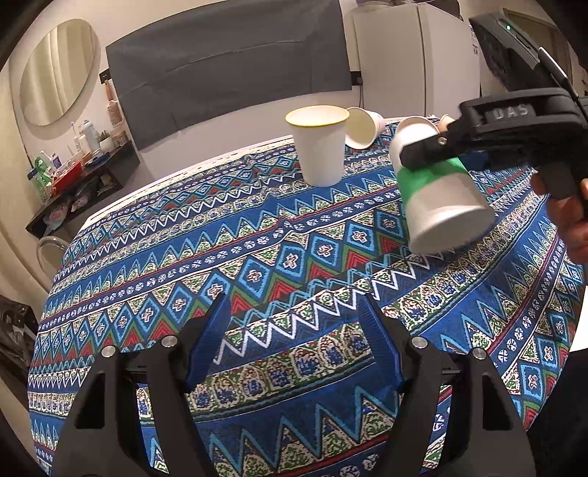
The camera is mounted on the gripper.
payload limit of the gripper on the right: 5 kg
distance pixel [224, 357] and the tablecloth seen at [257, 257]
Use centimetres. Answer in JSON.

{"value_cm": 9.6}

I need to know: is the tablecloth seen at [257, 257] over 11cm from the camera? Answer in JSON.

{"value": true}

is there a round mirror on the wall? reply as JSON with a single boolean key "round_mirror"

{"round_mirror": true}

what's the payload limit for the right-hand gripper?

5 kg

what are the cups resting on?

They're on a table covered with a blue patterned cloth.

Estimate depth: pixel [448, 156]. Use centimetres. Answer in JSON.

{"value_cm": 11.2}

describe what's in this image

A gripper's black fingers reach over a table with a blue geometric-patterned cloth and several pale cups, while another black gripper at the right holds a tilted white and green cup.

